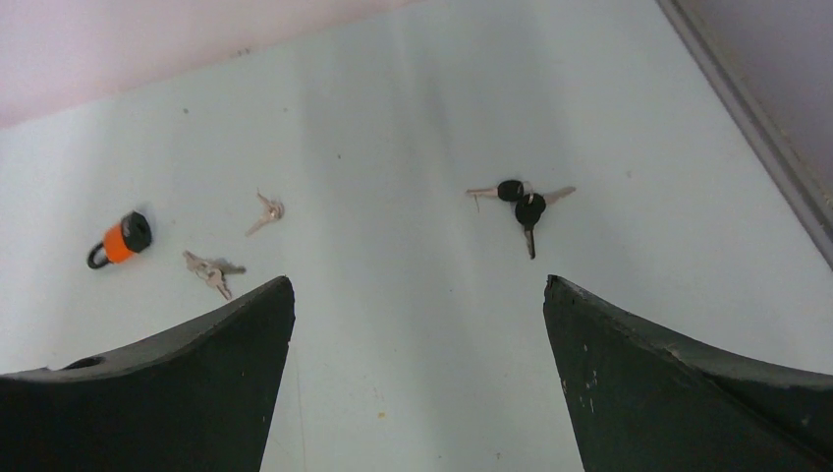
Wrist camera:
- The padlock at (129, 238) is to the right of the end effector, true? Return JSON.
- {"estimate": false}
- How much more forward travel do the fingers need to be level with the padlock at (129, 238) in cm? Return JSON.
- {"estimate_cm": 19.8}
